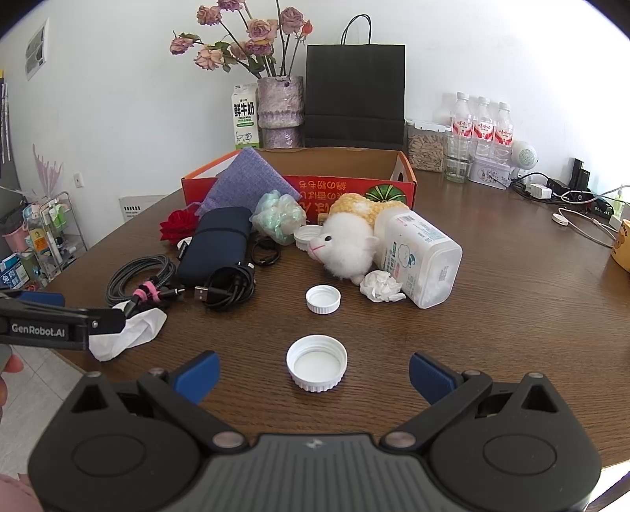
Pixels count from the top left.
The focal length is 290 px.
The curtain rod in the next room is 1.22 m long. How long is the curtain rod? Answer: The curtain rod is 1.22 m long.
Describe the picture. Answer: A robot gripper faces a dark wooden table holding white caps, a white plush toy, cables, a red box, a black paper bag and a vase of flowers.
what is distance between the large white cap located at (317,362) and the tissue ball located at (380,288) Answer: The large white cap located at (317,362) and the tissue ball located at (380,288) sit about 9.6 cm from each other.
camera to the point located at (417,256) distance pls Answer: The scene depth at the point located at (417,256) is 23.1 cm.
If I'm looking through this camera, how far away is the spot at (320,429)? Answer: The spot at (320,429) has a depth from the camera of 16.7 cm.
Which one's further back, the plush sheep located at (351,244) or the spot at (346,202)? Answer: When the plush sheep located at (351,244) and the spot at (346,202) are compared by camera distance, the farther is the spot at (346,202).
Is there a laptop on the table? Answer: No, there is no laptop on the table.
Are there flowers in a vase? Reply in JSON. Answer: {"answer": "yes"}
